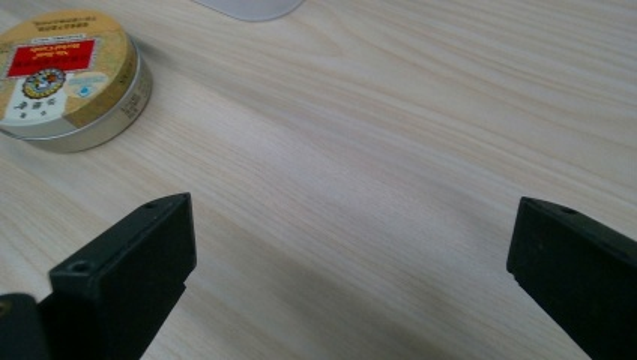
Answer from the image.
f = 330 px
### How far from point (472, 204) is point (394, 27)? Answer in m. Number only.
0.107

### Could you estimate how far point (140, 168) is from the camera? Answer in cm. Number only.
14.8

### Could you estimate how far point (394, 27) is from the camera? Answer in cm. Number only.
18.0

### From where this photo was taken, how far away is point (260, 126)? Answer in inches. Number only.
6.1

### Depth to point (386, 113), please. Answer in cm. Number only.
15.6

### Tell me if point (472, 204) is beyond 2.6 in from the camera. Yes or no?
Yes

